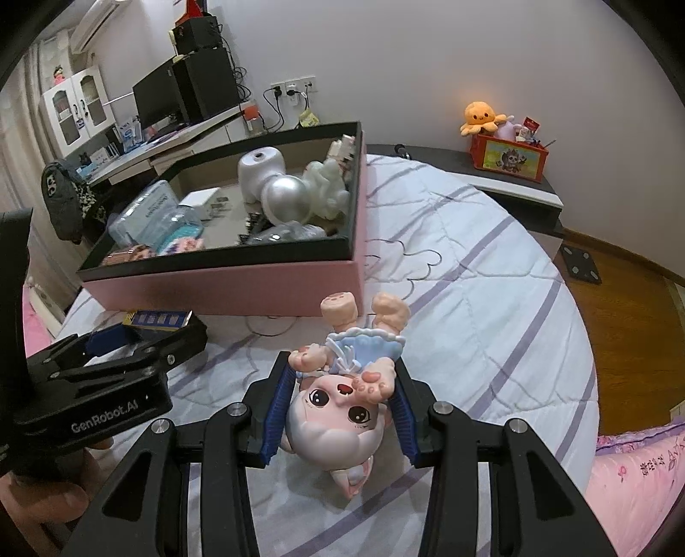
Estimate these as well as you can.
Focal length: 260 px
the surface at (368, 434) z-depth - 8.3 cm
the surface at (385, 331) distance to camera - 9.8 cm
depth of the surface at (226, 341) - 16.3 cm
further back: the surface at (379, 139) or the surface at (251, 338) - the surface at (379, 139)
